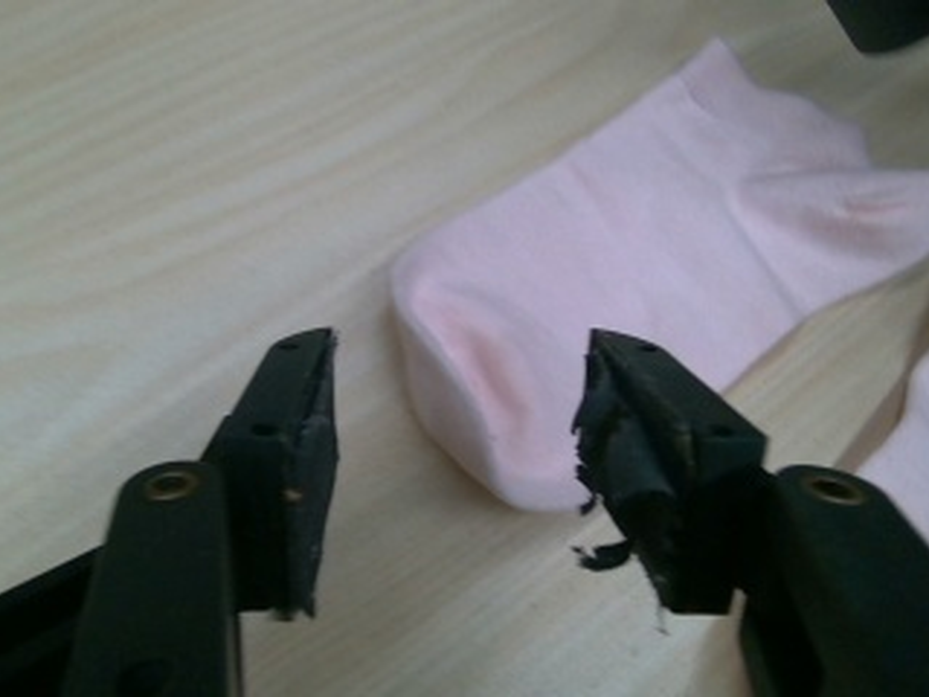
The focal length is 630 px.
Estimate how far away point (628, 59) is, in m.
0.208
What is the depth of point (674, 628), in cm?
14.4
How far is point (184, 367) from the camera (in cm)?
15.1
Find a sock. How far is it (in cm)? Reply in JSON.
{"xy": [677, 219], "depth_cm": 18.6}
